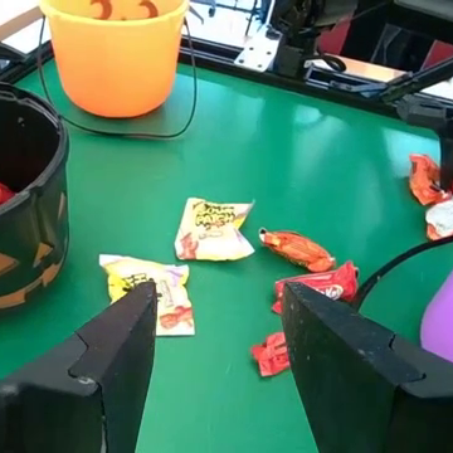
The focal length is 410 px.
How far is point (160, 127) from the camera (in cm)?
53.1
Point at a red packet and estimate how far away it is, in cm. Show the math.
Location: (269, 352)
Edges: (266, 340), (279, 371)
Size in the image = sqrt((279 - 266)^2 + (371 - 340)^2) = 34 px
Physical size ≈ 2.5 cm
Distance = focal length * physical size / size in the image = 410 * 2.5 / 34 = 30.1 cm
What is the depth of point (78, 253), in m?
0.384
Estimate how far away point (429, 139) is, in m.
0.555
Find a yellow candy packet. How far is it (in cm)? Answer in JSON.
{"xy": [210, 239], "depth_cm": 38.6}
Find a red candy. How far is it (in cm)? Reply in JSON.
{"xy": [334, 283], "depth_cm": 35.6}
